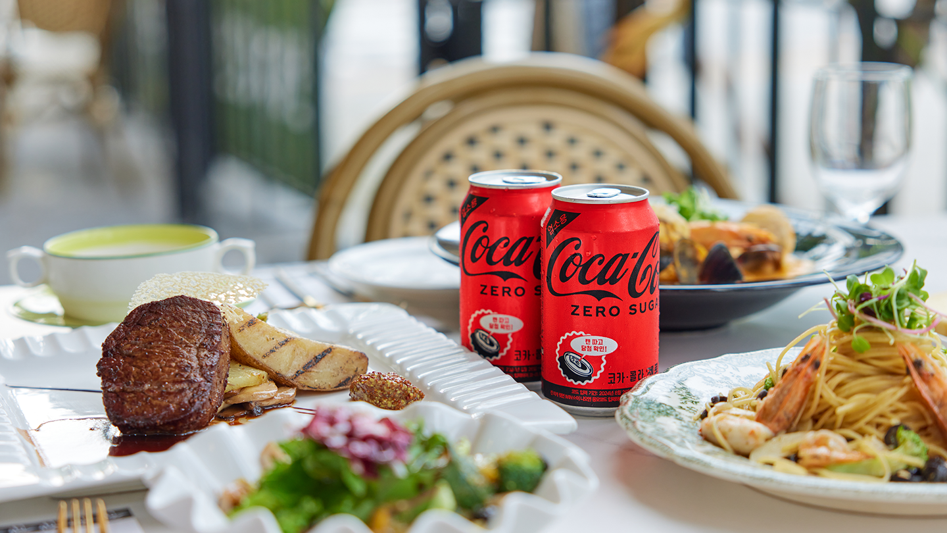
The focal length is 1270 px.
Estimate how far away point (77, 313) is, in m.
0.852
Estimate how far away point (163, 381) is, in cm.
63.9
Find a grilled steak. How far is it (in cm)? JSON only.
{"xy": [166, 367], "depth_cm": 64.5}
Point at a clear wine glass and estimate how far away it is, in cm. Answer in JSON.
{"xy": [861, 135], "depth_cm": 91.9}
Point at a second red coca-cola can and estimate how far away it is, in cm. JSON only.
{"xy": [598, 296], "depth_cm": 65.2}
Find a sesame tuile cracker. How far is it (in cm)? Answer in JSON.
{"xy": [198, 287], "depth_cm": 73.4}
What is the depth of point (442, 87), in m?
1.315
